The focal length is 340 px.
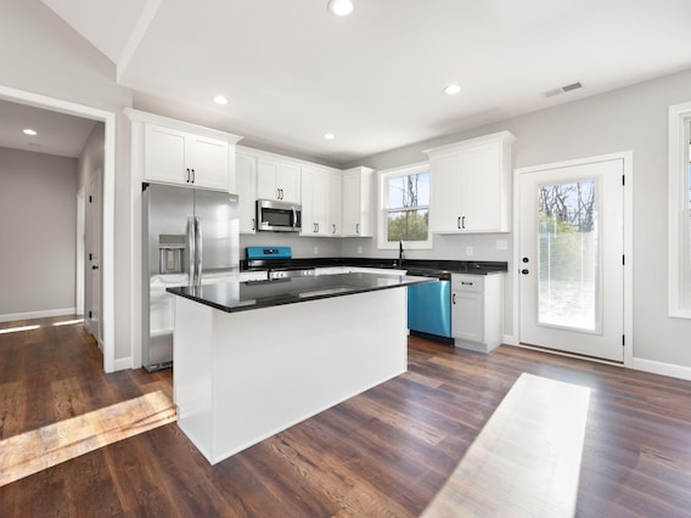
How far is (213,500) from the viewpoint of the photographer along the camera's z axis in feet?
4.99

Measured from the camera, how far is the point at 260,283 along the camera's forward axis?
2382 millimetres

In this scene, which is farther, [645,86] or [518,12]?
[645,86]

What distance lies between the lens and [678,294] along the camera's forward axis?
3121mm

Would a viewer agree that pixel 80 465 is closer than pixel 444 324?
Yes

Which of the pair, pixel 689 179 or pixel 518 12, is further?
pixel 689 179

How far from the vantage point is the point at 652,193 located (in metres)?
3.23

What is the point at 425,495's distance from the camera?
160cm

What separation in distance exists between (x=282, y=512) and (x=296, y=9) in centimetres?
280

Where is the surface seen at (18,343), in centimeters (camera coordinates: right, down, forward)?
(-397, 103, 396)

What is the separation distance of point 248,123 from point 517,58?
296 cm

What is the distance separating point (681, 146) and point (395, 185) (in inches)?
126

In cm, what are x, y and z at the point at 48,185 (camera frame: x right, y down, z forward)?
(-503, -124, 553)

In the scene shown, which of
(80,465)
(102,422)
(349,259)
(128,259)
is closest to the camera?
(80,465)

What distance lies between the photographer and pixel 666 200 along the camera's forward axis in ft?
10.4

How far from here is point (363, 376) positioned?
273 centimetres

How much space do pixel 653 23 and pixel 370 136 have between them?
2911mm

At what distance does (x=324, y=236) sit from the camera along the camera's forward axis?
569 centimetres

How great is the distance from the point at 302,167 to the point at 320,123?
1028mm

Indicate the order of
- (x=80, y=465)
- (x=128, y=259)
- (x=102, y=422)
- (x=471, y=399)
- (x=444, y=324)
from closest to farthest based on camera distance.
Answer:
(x=80, y=465) → (x=102, y=422) → (x=471, y=399) → (x=128, y=259) → (x=444, y=324)

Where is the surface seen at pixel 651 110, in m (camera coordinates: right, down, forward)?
(2.81, -1.37, 3.24)

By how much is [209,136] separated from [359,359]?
293 centimetres

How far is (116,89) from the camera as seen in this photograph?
3.14 metres
